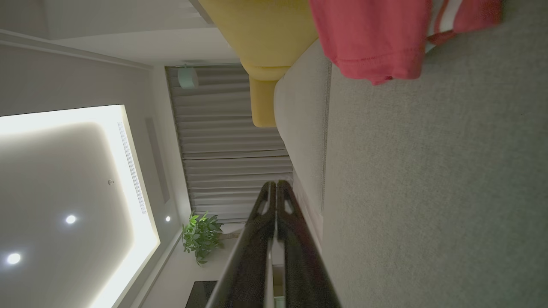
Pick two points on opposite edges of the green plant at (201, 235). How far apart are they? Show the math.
Real size ≈ 66.8 cm
Endpoints: (185, 251), (217, 222)
Size in pixels = √((217 − 185)² + (251 − 222)²) = 43 px
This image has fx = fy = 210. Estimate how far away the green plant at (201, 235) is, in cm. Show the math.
Distance from the camera = focal length × real size ÷ size in pixels = 210 × 66.8 ÷ 43 = 326.2 cm
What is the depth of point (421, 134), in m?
0.150
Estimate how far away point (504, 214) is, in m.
0.100
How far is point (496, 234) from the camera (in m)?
0.104
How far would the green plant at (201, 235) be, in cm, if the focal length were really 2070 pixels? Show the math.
Distance from the camera = focal length × real size ÷ size in pixels = 2070 × 66.8 ÷ 43 = 3215.7 cm
